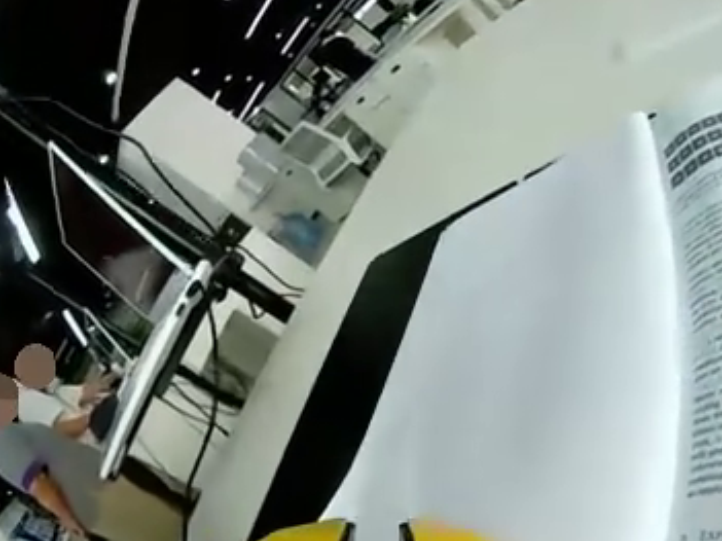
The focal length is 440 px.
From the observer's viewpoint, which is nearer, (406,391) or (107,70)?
(406,391)

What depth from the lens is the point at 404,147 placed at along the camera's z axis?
2.169 feet

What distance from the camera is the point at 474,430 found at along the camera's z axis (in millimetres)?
174

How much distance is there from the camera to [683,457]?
0.089 meters

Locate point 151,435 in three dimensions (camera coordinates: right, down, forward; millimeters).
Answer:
(-886, 658, 1570)

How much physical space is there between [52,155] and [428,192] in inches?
17.08

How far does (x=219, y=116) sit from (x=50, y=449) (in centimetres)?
393.9

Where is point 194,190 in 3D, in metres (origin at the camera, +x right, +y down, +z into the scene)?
(-1.689, -0.861, 4.183)

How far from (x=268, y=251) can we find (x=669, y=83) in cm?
192.5

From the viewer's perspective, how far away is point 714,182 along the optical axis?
0.131 metres

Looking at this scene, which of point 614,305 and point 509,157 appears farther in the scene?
point 509,157

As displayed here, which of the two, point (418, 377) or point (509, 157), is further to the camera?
point (509, 157)

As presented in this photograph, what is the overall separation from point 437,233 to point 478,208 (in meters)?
0.050

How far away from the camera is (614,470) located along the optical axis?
0.106 meters

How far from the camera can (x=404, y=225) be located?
0.428 metres

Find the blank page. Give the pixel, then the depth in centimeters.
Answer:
(515, 430), 15.4 centimeters

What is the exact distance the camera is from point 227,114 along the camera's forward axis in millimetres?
4381

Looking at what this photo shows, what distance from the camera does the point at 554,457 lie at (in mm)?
130
